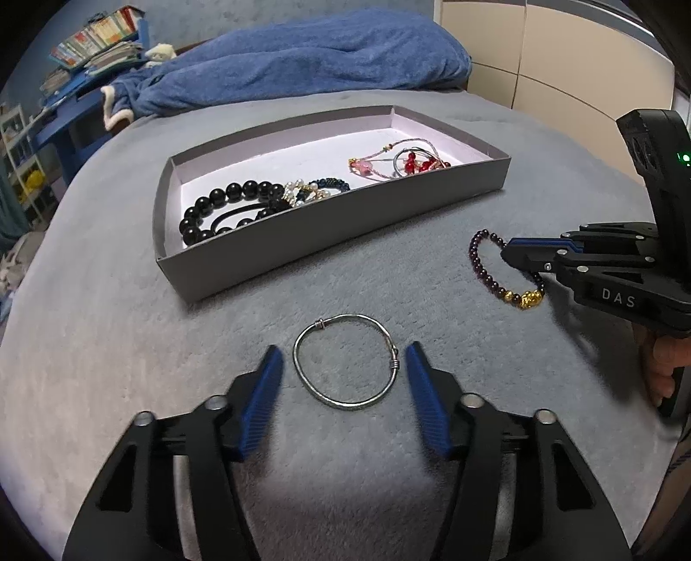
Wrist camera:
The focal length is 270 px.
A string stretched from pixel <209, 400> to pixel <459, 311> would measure 0.121 metres.
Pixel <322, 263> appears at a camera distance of 0.153 metres.
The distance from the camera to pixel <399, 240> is 0.167 metres.
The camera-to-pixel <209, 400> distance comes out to 0.073 metres.
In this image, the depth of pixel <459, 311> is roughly 0.130 metres.
